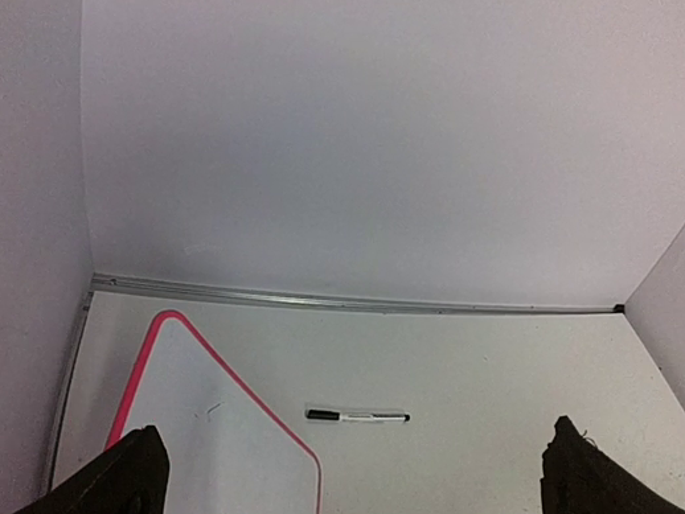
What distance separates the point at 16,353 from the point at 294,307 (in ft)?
1.423

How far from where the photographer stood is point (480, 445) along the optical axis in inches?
23.43

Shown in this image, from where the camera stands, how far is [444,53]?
0.503 m

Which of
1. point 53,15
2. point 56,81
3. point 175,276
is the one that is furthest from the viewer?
point 175,276

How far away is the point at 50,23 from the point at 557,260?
879 mm

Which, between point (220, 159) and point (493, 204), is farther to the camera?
point (493, 204)

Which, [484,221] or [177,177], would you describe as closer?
[177,177]

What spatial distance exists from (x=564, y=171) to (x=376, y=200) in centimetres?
31.4

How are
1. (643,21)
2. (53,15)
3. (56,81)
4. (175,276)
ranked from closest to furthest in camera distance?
1. (53,15)
2. (56,81)
3. (643,21)
4. (175,276)

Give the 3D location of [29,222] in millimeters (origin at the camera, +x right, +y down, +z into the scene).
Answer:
(-324, -31, 389)

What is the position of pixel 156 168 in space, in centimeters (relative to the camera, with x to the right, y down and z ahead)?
(-24.7, -11.5, 55.5)

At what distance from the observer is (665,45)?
51.4 centimetres

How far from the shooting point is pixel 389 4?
454 millimetres

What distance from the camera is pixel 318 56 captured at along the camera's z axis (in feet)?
1.598

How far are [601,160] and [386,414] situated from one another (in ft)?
1.740

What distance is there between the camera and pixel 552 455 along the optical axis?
0.092 meters

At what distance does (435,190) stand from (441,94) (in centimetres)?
15.4

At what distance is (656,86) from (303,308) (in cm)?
68.8

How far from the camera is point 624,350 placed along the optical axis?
2.726ft

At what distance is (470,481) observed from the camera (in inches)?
21.61

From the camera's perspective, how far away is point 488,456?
0.585 metres

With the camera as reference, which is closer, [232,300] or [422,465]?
[422,465]

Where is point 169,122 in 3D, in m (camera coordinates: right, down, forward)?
(-0.216, -0.165, 0.515)
